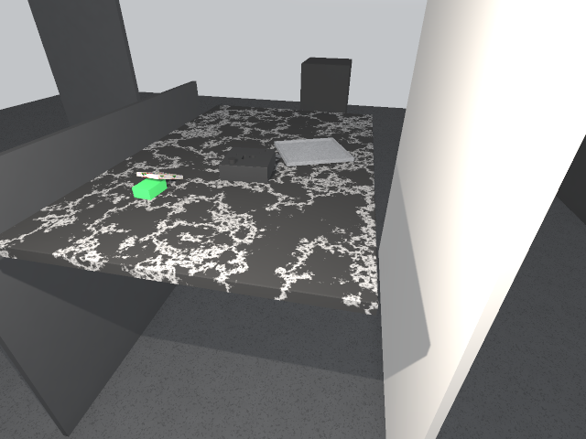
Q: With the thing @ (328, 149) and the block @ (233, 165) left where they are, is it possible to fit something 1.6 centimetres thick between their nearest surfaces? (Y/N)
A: Y.
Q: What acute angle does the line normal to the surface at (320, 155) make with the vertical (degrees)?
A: 3
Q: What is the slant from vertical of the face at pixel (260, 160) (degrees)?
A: 90
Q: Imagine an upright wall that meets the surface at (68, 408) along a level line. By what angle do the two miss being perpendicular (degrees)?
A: 90
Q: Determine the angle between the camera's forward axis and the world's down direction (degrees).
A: 58
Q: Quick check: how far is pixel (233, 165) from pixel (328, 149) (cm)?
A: 38.4
